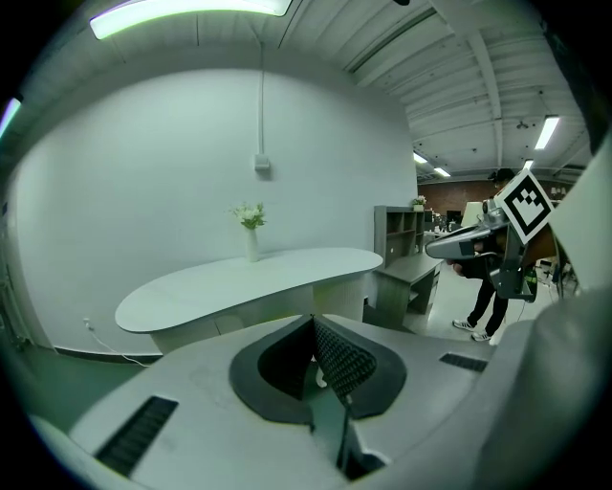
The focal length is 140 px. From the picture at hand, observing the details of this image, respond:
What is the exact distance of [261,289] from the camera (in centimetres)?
46.5

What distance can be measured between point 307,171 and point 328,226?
0.444 m

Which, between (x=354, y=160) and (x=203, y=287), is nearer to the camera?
(x=203, y=287)

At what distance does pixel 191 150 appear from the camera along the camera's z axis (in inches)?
25.06

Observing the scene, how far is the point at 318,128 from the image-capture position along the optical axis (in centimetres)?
95.8

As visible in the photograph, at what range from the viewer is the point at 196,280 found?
21.23 inches

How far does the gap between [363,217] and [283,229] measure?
0.775 metres

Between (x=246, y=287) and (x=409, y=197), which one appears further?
(x=409, y=197)

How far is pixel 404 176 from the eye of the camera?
1558 mm

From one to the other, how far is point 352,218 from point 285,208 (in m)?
0.610

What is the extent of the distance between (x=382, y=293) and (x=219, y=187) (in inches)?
67.96

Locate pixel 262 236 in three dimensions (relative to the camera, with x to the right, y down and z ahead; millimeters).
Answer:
(-300, -52, 923)

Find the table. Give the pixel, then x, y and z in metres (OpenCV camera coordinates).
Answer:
(259,280), at (-0.187, 0.139, 0.531)

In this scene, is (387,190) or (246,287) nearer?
(246,287)

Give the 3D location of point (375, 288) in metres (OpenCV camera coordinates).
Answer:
(0.748, 0.489, 1.492)

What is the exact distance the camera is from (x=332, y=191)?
110.0 centimetres

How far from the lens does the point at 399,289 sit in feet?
3.994

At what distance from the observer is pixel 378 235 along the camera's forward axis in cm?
136.9
